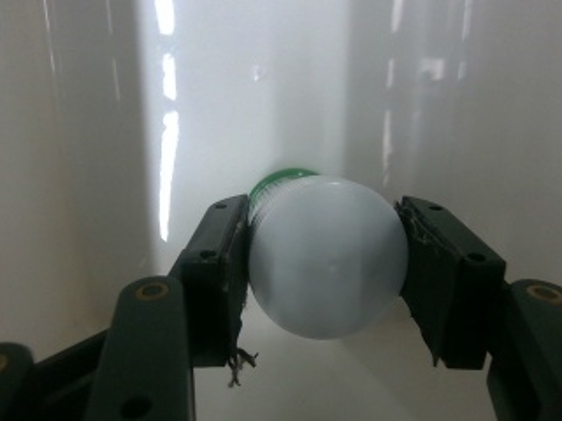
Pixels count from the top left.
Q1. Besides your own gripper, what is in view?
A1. A round white-ended object with a green rim, and a glossy white surface around it.

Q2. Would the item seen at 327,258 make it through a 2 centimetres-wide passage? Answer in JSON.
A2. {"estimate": false}

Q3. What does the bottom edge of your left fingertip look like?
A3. It looks frayed, with ragged dark bits hanging from it.

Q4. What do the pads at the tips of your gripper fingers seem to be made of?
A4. They seem to be made of a dark, rubbery or foam-like material.

